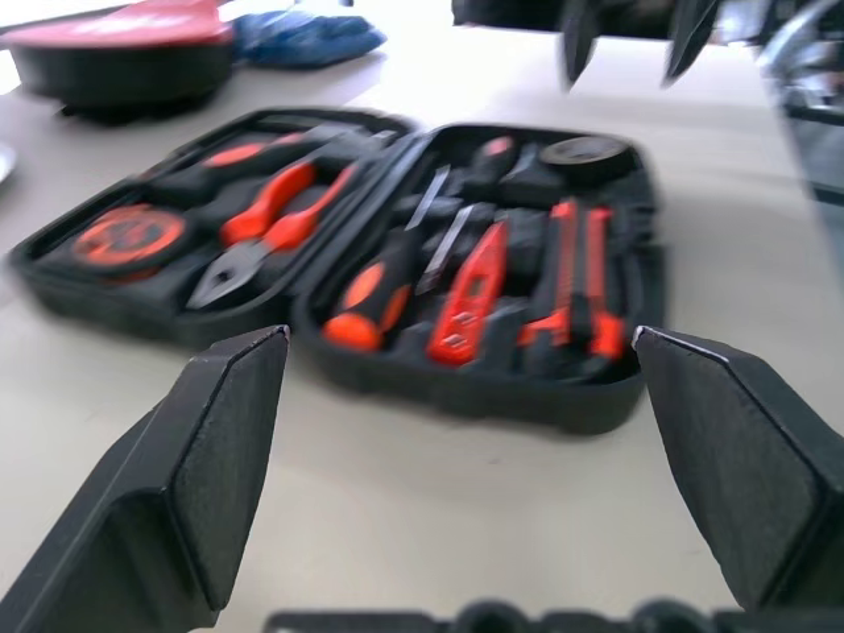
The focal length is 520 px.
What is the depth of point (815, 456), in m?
0.060
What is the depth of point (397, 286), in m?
0.214
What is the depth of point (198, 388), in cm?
7.1
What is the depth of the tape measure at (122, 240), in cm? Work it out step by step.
Real size ≈ 5.1 cm
Edges: (71, 248), (192, 230)
Apparent size = √((192 − 71)² + (248 − 230)²) = 122 px
Depth = focal length × real size / apparent size = 520 × 5.1 / 122 = 21.7 cm
